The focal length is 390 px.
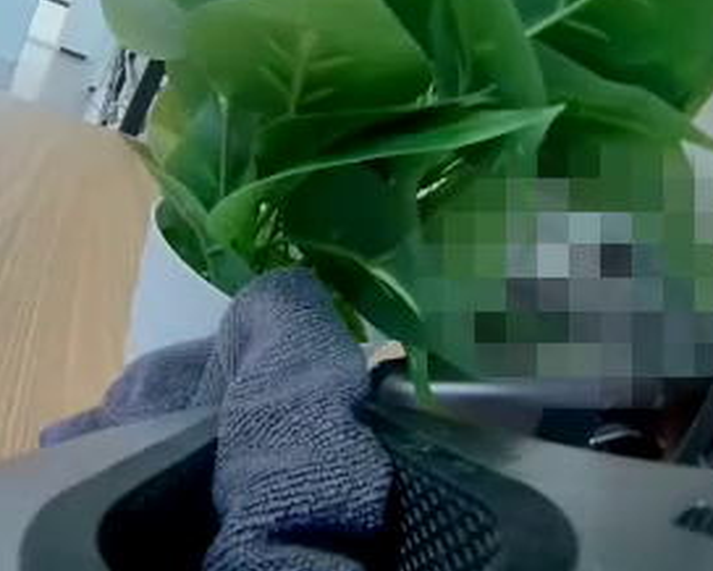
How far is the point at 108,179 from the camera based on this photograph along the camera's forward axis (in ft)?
1.207

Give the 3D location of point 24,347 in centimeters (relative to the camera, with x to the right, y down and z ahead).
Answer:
(-15.6, 3.6, 15.2)

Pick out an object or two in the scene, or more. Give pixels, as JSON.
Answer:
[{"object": "grey cloth", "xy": [284, 436]}, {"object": "white pot", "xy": [161, 313]}]

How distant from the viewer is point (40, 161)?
12.21 inches

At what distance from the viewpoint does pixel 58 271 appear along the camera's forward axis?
0.679ft

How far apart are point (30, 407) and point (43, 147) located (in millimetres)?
356

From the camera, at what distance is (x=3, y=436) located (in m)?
0.117

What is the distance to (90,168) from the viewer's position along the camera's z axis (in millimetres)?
364

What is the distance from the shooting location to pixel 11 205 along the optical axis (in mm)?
225

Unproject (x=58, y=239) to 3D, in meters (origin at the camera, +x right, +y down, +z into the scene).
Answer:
(-0.209, -0.027, 0.231)

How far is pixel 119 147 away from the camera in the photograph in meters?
0.484

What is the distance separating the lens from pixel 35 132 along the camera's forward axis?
360 millimetres
